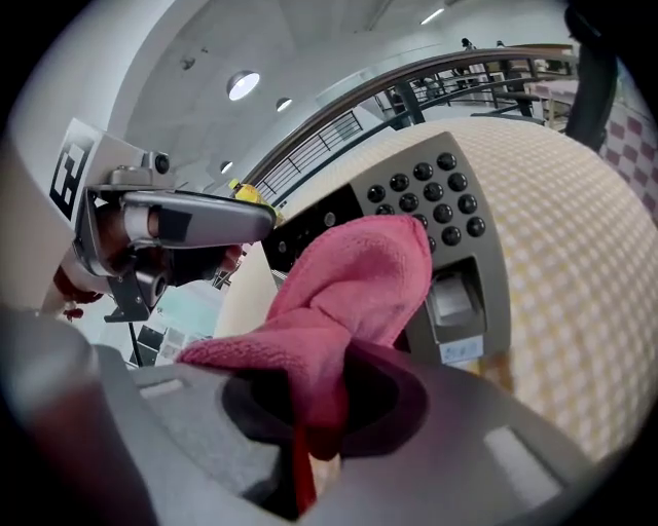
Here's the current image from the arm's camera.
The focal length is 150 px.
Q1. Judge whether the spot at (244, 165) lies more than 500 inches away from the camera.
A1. Nope

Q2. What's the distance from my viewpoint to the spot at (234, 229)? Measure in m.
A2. 0.097 metres

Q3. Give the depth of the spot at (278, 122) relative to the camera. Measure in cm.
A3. 444.3 centimetres

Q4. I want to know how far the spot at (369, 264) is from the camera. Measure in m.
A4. 0.072 metres

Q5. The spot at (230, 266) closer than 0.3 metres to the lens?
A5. Yep

